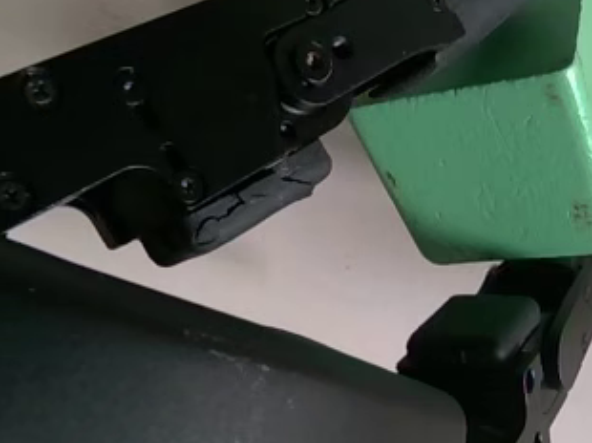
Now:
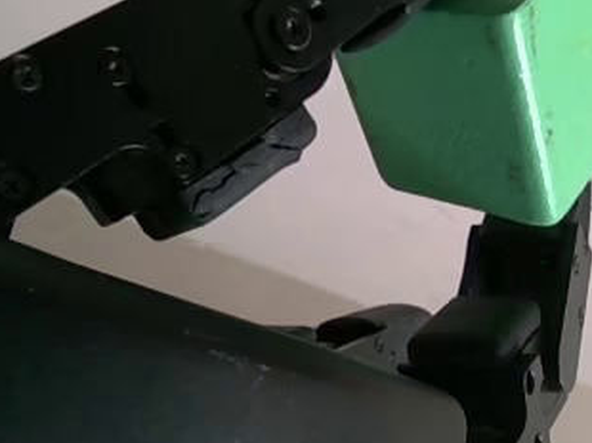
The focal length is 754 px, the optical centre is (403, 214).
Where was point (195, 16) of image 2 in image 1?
on the gripper
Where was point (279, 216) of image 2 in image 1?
out of view
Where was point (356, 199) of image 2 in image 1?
out of view
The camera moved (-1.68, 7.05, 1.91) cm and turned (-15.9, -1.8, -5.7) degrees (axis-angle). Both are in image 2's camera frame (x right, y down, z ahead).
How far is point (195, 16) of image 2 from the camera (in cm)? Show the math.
Same point in image 1: it moves with the camera, so can't triangulate
Depth ≈ 8.4 cm
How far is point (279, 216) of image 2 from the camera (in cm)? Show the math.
Same point in image 1: out of view, so can't triangulate
Depth ≈ 52.9 cm
